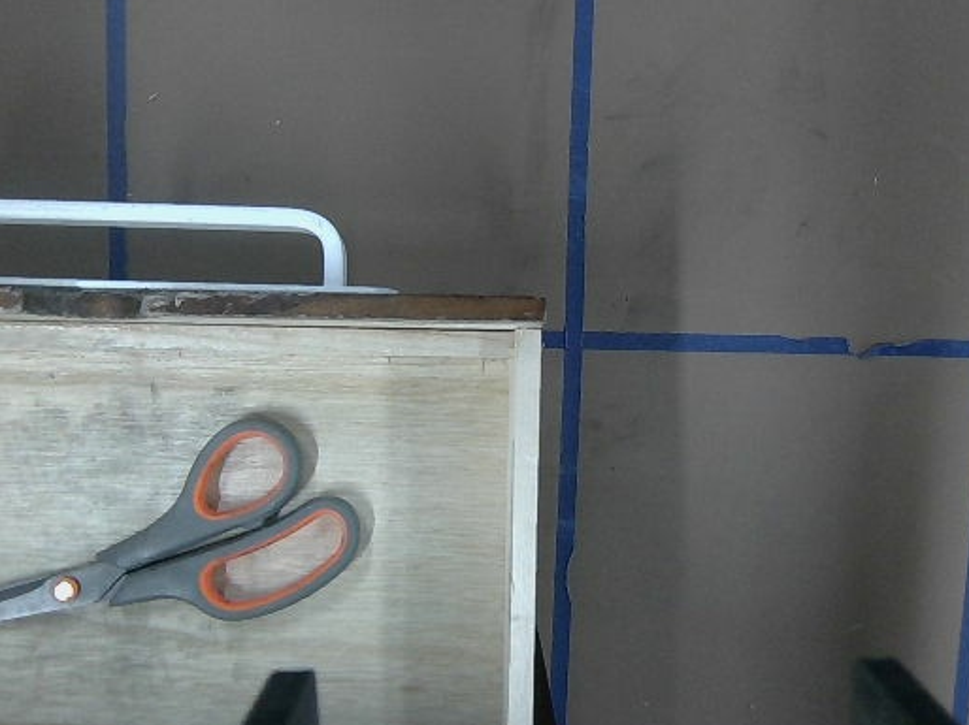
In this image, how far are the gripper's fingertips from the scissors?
Approx. 25 cm.
